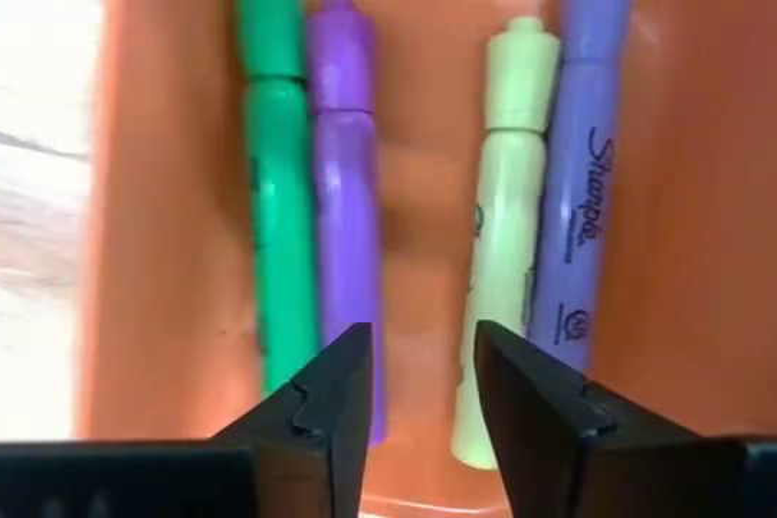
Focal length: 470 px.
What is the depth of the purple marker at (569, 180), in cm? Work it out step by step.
Actual size ≈ 1.6 cm
Edge pixels: (545, 178), (609, 185)
Size in pixels = √((609 - 545)² + (185 - 178)²) = 64 px
Distance from the camera = focal length × actual size / size in pixels = 470 × 1.6 / 64 = 11.8 cm
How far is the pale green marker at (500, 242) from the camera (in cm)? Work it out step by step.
Actual size ≈ 1.6 cm
Edge pixels: (475, 239), (534, 246)
Size in pixels = √((534 - 475)² + (246 - 239)²) = 59 px
Distance from the camera = focal length × actual size / size in pixels = 470 × 1.6 / 59 = 12.7 cm
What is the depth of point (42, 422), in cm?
15.5
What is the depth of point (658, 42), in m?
0.120
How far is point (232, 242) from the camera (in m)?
0.138
